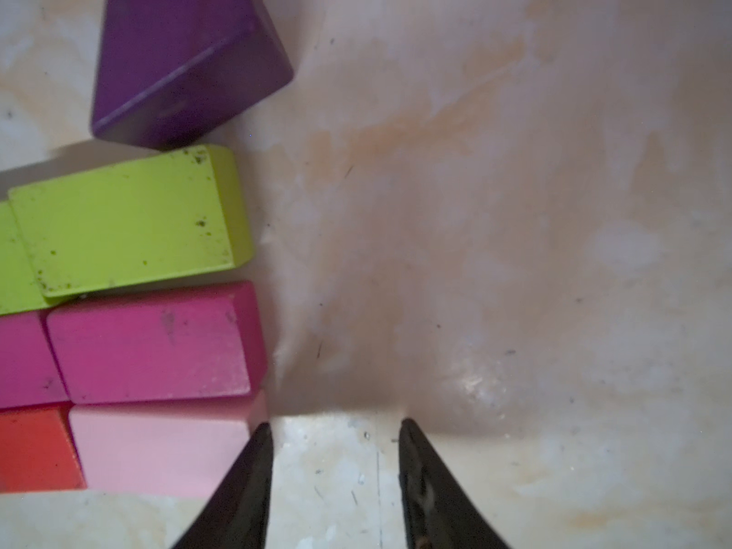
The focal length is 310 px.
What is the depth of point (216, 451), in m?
0.09
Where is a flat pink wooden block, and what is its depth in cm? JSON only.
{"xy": [159, 452], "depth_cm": 9.7}
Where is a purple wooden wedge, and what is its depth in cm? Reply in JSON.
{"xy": [183, 71], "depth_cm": 5.9}
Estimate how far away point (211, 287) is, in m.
0.09
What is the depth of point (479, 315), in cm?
9.1
